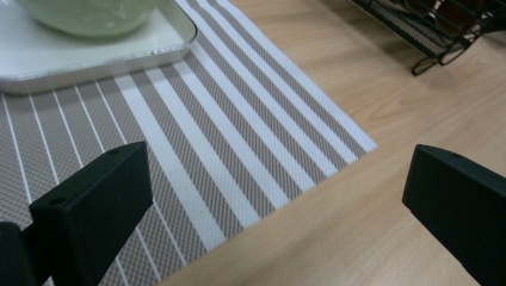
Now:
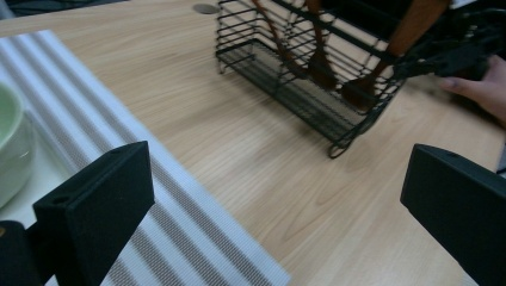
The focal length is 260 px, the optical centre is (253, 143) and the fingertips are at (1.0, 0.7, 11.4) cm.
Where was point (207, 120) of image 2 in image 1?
[297, 22]
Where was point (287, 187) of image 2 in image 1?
[372, 84]
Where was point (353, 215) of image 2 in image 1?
[436, 120]
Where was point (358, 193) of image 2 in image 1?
[441, 106]
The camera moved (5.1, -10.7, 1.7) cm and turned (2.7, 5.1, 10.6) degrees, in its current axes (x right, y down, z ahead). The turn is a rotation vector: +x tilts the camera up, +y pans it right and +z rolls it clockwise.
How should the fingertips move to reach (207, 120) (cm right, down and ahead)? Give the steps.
Match in image 1: (297, 22)
Lens distortion: small
Corrected for the turn = (297, 22) rotated by (-2.7, -5.1, -10.6) degrees = (252, 34)
Disparity in y = 34 - 120 = -86 px
Pixels from centre = 34 - 143 = -109 px
Depth = (focal length × move down - pixels from centre × move ahead) / disparity = (260 × (-10.7) - (-109) × 1.7) / (-86) = (-2782 - (-185.3)) / (-86) = -2596.7 / (-86) = 30.2 cm
Right of the camera = (x - centre x) × depth / focal length = (207 - 253) × 30.2 / 260 = -5.3 cm
Down from the camera = (y - centre y) × depth / focal length = (120 - 143) × 30.2 / 260 = -2.7 cm
Offset = (right, down, depth) - fingertips = (-5.3, -2.7, 30.2) - (1.0, 0.7, 11.4) = (-6.3, -3.4, 18.8) cm
Between the fingers? no
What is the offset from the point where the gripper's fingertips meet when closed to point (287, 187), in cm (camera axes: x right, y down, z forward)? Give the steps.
Match in image 1: (372, 84)
Lens distortion: small
Corrected for the turn = (372, 84) rotated by (-2.7, -5.1, -10.6) degrees = (333, 81)
Disparity in y = 81 - 187 = -106 px
Pixels from centre = 81 - 143 = -62 px
Depth = (focal length × move down - pixels from centre × move ahead) / disparity = (260 × (-10.7) - (-62) × 1.7) / (-106) = (-2782 - (-105.4)) / (-106) = -2676.6 / (-106) = 25.3 cm
Right of the camera = (x - centre x) × depth / focal length = (287 - 253) × 25.3 / 260 = 3.3 cm
Down from the camera = (y - centre y) × depth / focal length = (187 - 143) × 25.3 / 260 = 4.3 cm
Offset = (right, down, depth) - fingertips = (3.3, 4.3, 25.3) - (1.0, 0.7, 11.4) = (2.3, 3.6, 13.9) cm
Between the fingers? no
